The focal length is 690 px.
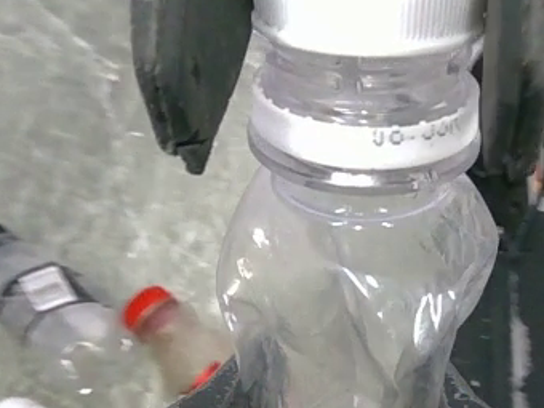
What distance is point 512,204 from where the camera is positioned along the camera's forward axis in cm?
60.5

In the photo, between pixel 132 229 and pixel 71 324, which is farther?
pixel 132 229

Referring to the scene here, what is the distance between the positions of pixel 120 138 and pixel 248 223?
0.57m

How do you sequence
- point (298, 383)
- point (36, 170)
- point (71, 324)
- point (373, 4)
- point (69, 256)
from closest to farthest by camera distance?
1. point (373, 4)
2. point (298, 383)
3. point (71, 324)
4. point (69, 256)
5. point (36, 170)

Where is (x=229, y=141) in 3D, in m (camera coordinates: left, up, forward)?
(0.036, 0.056, 0.655)

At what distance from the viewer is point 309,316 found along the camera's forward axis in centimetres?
9.3

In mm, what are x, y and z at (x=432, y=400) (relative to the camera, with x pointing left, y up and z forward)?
(-24, -29, 98)

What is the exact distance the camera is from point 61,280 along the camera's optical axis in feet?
1.64

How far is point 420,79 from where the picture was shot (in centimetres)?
8.2

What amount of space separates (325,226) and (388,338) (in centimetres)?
1.7

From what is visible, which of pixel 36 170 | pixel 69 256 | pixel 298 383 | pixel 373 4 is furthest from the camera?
pixel 36 170

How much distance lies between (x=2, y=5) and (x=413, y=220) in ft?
2.44

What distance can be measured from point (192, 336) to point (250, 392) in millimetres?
403

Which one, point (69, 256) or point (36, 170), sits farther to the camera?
point (36, 170)

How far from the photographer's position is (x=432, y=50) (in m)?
0.08

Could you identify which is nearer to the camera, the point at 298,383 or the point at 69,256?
the point at 298,383

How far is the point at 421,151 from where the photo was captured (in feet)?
0.28

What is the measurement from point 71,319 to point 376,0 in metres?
0.44

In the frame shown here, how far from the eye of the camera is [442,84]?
0.273ft

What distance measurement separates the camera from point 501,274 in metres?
0.57

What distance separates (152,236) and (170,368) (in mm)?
125

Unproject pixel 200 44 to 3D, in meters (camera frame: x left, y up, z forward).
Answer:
(0.007, 0.017, 0.077)

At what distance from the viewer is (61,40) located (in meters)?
0.72
